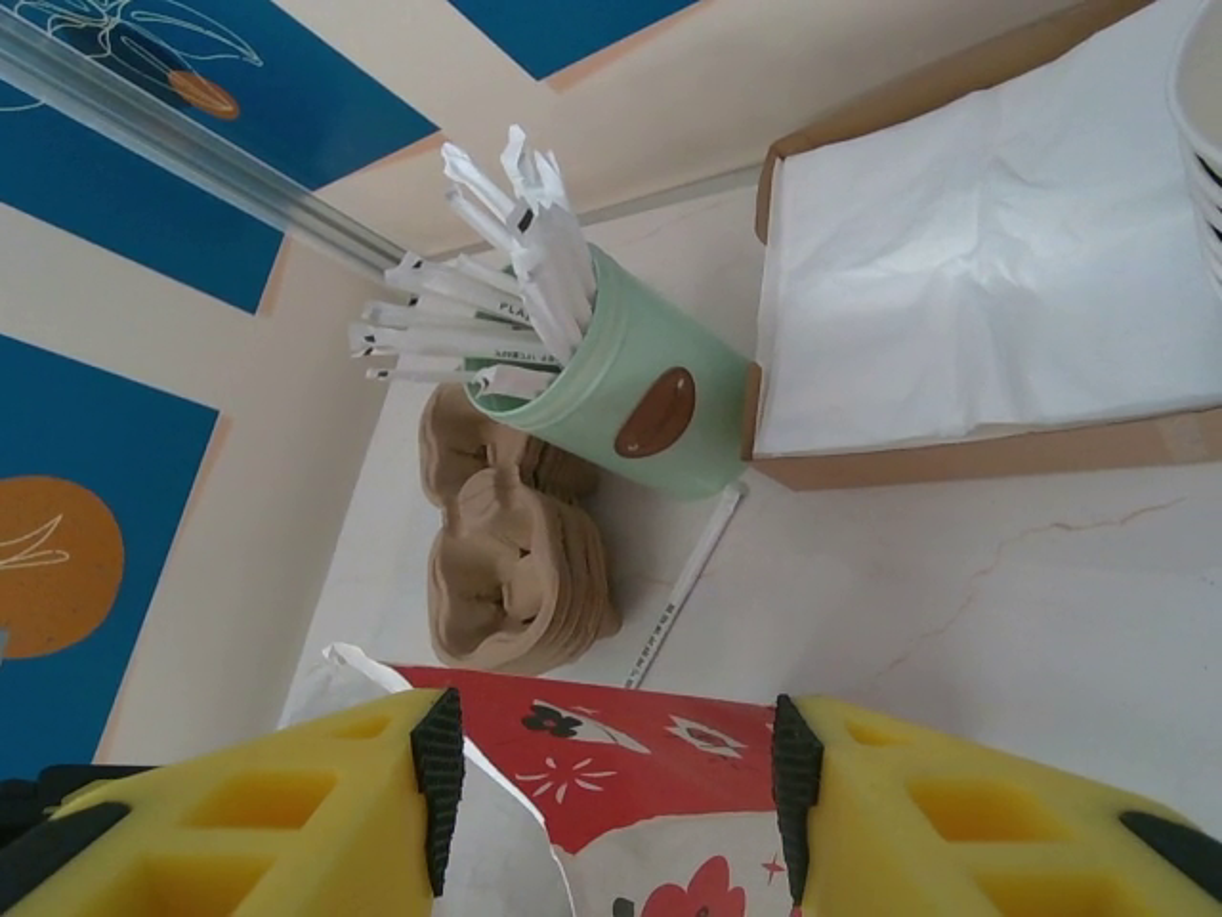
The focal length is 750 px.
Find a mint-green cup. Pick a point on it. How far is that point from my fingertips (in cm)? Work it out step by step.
Where the fingertips would meet: pixel (618, 727), depth: about 9.4 cm
Mint-green cup: pixel (673, 440), depth: about 41.7 cm
Forward = object depth - fingertip depth = 41.7 - 9.4 = 32.3 cm
Right of the fingertips: about 3.5 cm
Down from the fingertips: about -4.4 cm
Straight-line distance = sqrt(forward^2 + right^2 + down^2) = sqrt(32.3^2 + 3.5^2 + (-4.4)^2) = 32.8 cm
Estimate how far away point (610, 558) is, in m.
0.513
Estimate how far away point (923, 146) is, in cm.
39.7
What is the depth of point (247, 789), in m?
0.070
